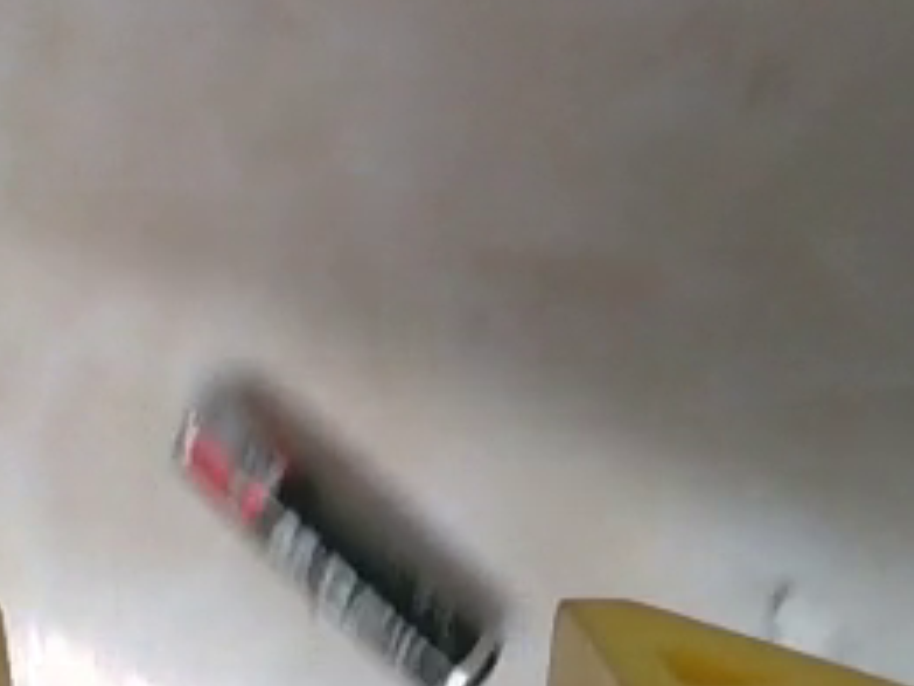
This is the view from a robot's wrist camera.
The true length of the loose battery, not its pixel size, is 46 millimetres.
The loose battery is roughly 16 millimetres across.
The photo places the loose battery at a depth of 160 millimetres.
